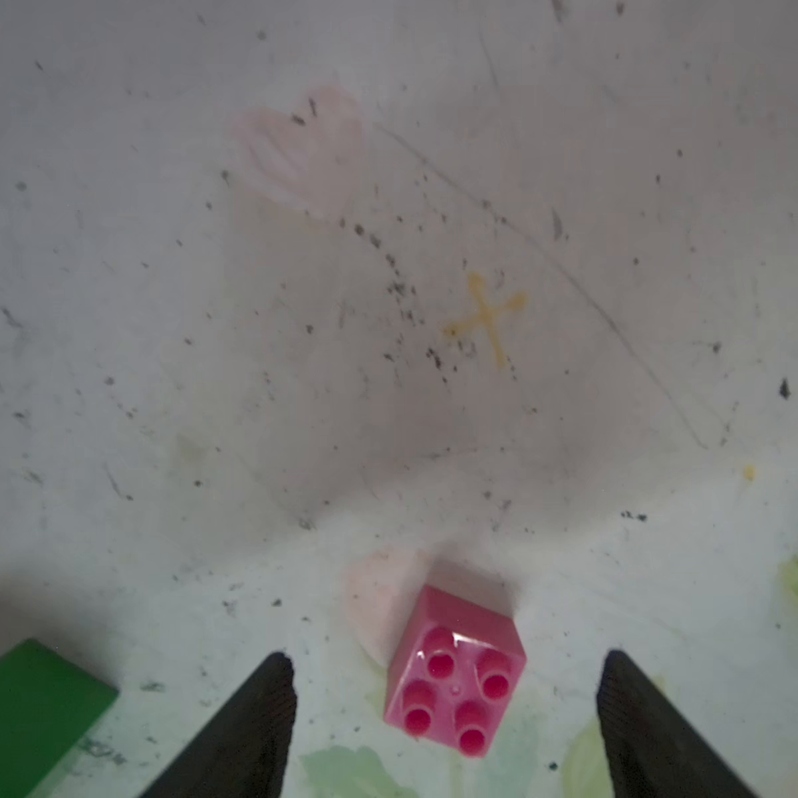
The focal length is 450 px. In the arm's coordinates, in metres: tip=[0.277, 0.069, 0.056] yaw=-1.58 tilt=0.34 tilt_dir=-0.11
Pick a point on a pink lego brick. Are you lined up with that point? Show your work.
Pink lego brick: pixel (455, 673)
Going straight down, the gripper lands at: (443, 569)
Offset right in the image ≈ 0.003 m
Offset up in the image ≈ -0.020 m
Image right, in the arm's axes = (cos(yaw), sin(yaw)) = (cos(-1.58), sin(-1.58)) = (-0.009, -1.000)
Image up, in the arm's axes = (-sin(yaw), cos(yaw)) = (1.000, -0.009)
Move = offset right × image right + offset up × image up = 0.003 × (-0.009, -1.000) + (-0.020) × (1.000, -0.009) = (-0.020, -0.003) m
Goal = tip + move = (0.277, 0.069) + (-0.020, -0.003) = (0.257, 0.066) m
Length of the move = √((-0.020)² + (-0.003)²) = 0.02022 m
Lined up (within 0.02 m)? 0.02022 ≥ 0.02, so no
